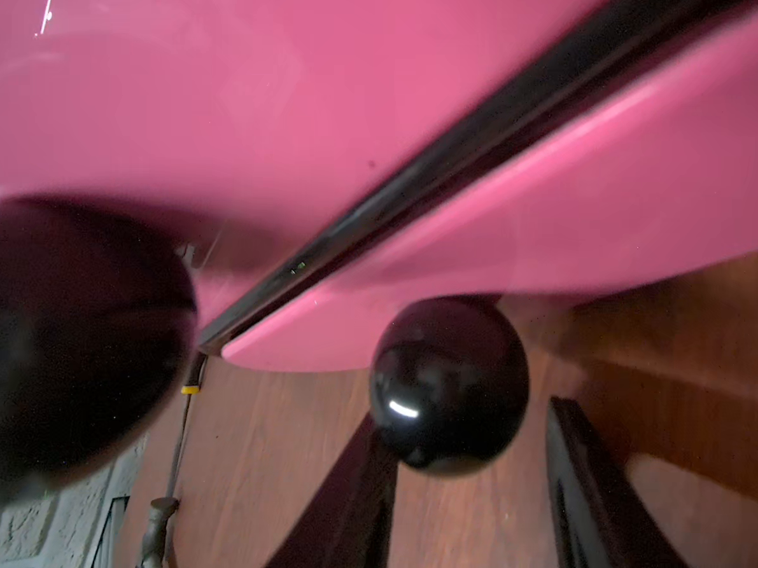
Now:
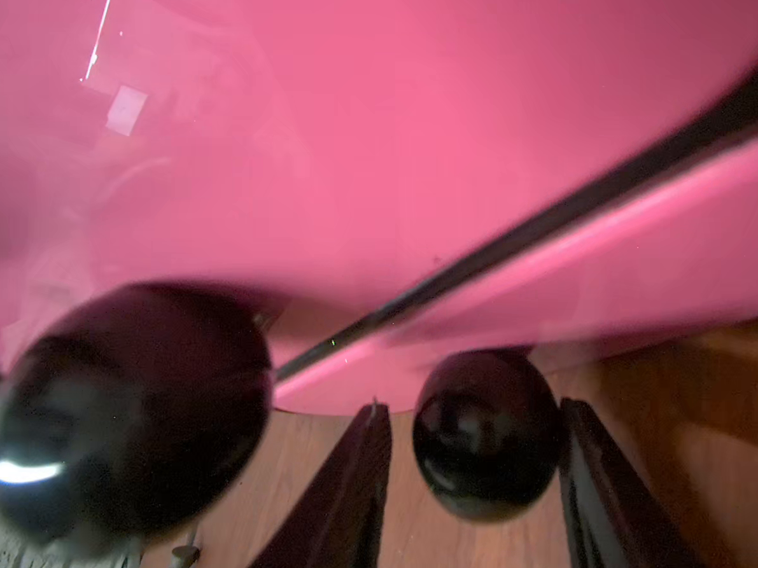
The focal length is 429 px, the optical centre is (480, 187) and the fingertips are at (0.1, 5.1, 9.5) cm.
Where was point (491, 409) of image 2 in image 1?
[455, 359]
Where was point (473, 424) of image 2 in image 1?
[434, 375]
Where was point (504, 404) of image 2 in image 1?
[469, 354]
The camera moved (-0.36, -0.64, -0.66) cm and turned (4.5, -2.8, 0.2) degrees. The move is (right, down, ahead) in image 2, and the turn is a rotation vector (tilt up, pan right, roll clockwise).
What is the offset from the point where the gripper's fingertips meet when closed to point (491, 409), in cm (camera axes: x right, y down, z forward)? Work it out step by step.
In image 1: (455, 359)
Lens distortion: small, but non-square pixels can throw off triangulation
Depth by eye: about 7.9 cm
Right of the camera: about 0.2 cm
Down from the camera: about 3.8 cm
From the fingertips = (right, down, depth) - fingertips = (0.2, 3.8, 7.9) - (0.1, 5.1, 9.5) = (0.1, -1.3, -1.6) cm
Between the fingers? no
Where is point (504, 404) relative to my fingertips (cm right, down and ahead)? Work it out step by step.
In image 1: (469, 354)
Lens distortion: small, but non-square pixels can throw off triangulation
Depth by eye: about 8.0 cm
Right of the camera: about 0.4 cm
Down from the camera: about 3.8 cm
From the fingertips = (right, down, depth) - fingertips = (0.4, 3.8, 8.0) - (0.1, 5.1, 9.5) = (0.3, -1.3, -1.5) cm
Between the fingers? no
